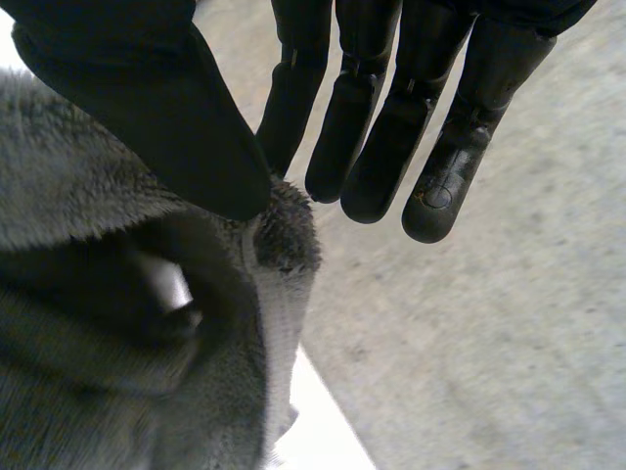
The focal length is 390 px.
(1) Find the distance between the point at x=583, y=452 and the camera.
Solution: Approximately 48.1 cm.
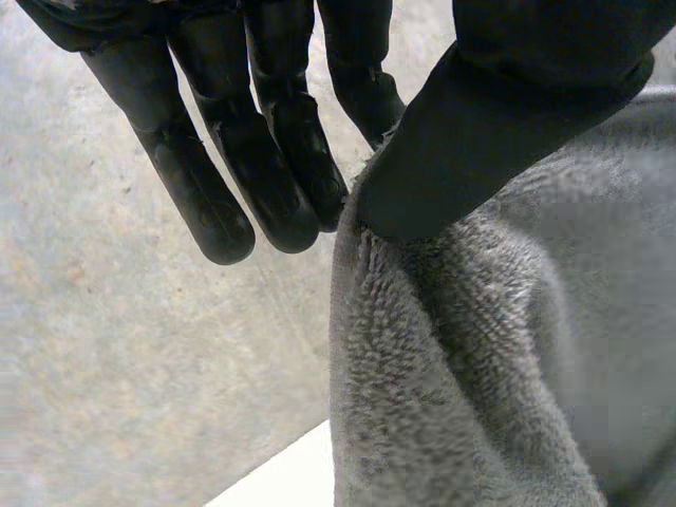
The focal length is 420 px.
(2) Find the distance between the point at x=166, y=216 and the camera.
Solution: Approximately 63.9 cm.
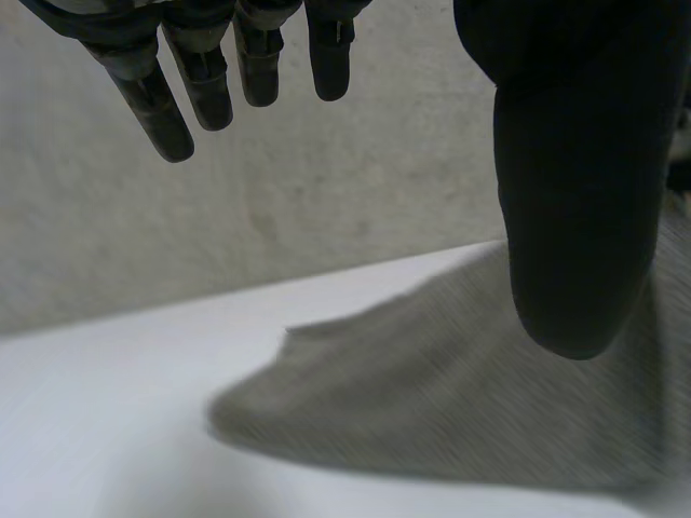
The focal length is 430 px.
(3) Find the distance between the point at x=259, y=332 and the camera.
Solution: Approximately 58.2 cm.
